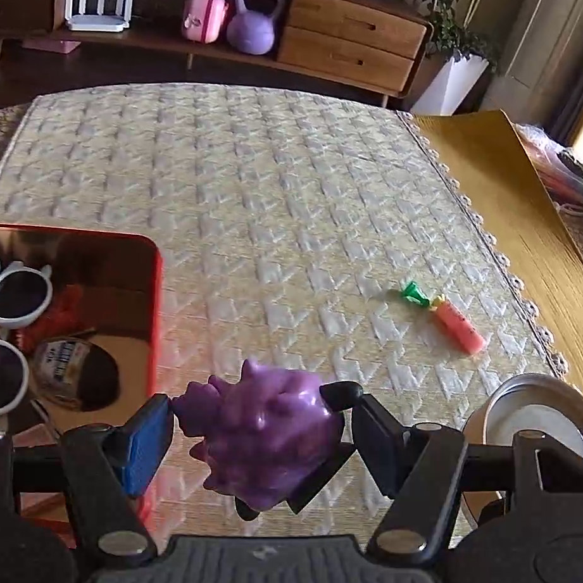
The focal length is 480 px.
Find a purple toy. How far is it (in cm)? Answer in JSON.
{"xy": [269, 429], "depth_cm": 13.1}
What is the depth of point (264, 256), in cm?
39.0
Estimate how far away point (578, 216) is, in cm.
62.4
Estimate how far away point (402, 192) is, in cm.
51.3
